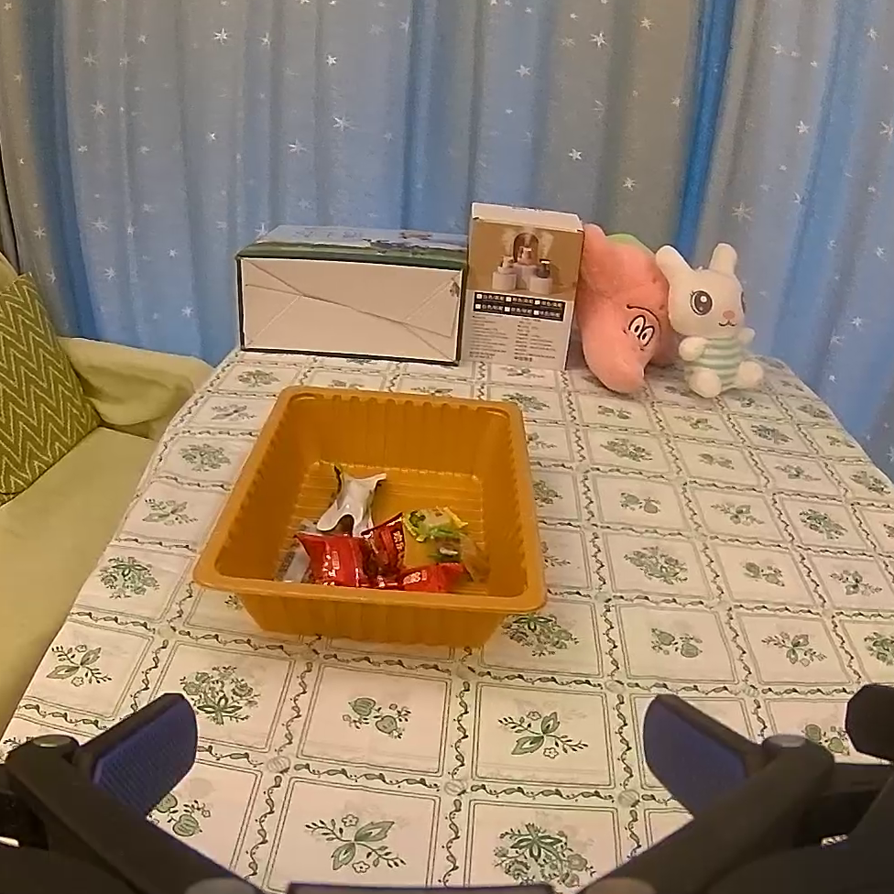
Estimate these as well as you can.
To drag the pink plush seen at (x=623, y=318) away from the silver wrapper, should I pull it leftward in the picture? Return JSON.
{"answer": "no"}
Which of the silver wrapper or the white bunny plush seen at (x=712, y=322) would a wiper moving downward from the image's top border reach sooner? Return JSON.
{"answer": "the white bunny plush"}
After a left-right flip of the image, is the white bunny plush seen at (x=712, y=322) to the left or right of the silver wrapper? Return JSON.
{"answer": "left"}
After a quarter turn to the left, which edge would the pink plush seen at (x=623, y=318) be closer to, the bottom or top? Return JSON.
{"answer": "top"}
